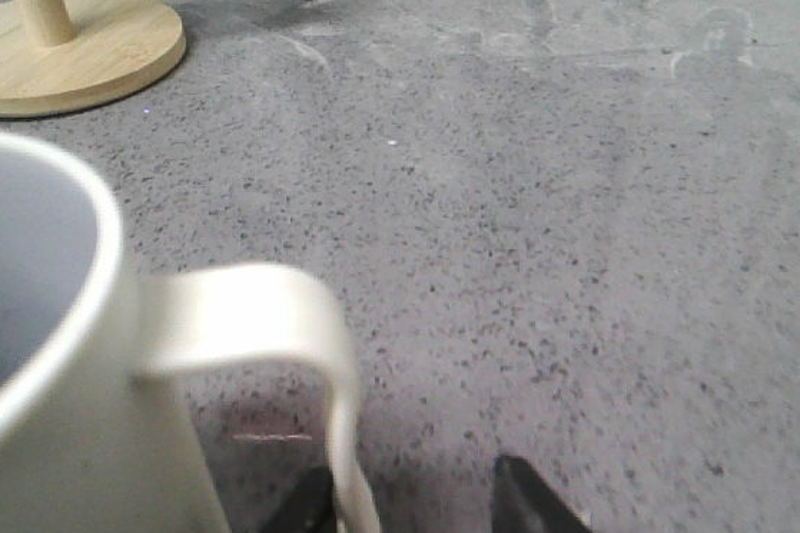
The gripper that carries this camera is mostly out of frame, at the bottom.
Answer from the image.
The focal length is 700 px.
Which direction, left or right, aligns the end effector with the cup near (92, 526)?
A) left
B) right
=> A
